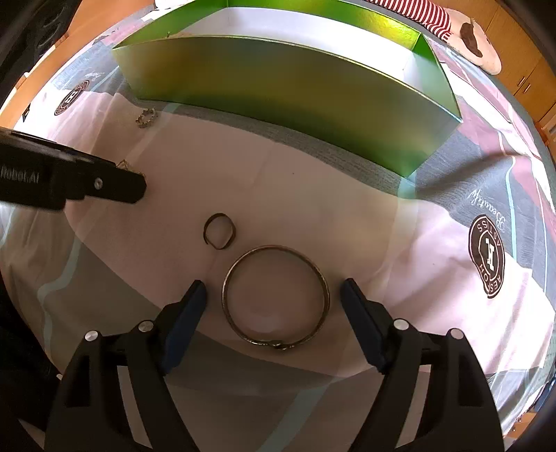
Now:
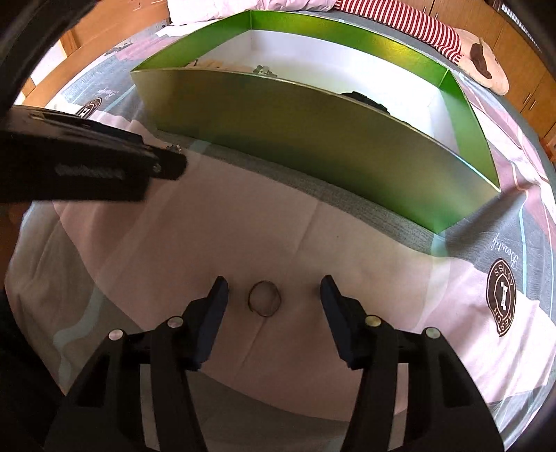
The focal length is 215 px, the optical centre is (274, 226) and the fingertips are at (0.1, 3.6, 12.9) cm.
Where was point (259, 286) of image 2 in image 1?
[215, 219]
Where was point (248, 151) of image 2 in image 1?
[216, 107]
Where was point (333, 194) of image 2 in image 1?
[289, 135]
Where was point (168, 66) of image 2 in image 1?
[145, 40]
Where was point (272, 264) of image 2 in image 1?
[227, 199]
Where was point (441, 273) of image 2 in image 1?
[408, 214]
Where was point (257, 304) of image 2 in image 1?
[212, 236]
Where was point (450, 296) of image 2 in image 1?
[424, 243]
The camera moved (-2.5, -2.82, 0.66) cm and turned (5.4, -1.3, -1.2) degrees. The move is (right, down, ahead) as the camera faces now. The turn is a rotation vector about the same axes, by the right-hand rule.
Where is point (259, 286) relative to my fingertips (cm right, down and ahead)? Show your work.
Match in image 1: (215, 219)
Lens distortion: small
With the camera's turn undone = (215, 219) rotated by (-5.4, 1.3, 1.2) degrees = (220, 238)
Shift in y = 238 − 286 = -48 px
Pixels from centre = 238 − 226 = 12 px
Depth = (focal length × move down − pixels from centre × move ahead) ÷ shift = (215 × (-2.82) − 12 × 0.66) ÷ (-48) = (-606.3 − 7.92) ÷ (-48) = -614.22 ÷ (-48) = 12.8 cm
Right of the camera = (x − centre x) × depth ÷ focal length = (259 − 274) × 12.8 ÷ 215 = -0.9 cm
Down from the camera = (y − centre y) × depth ÷ focal length = (286 − 226) × 12.8 ÷ 215 = 3.6 cm
Offset = (right, down, depth) − fingertips = (-0.9, 3.6, 12.8) − (0.1, 3.6, 12.9) = (-1.0, 0.0, -0.1) cm
Between the fingers? yes
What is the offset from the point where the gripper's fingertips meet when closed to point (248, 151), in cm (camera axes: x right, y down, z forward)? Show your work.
Match in image 1: (216, 107)
Lens distortion: too large to triangulate
Estimated depth ≈ 15.6 cm
Right of the camera ≈ -2.0 cm
Down from the camera ≈ -5.7 cm
Offset = (right, down, depth) − fingertips = (-2.0, -5.7, 15.6) − (0.1, 3.6, 12.9) = (-2.1, -9.3, 2.7) cm
Between the fingers? no
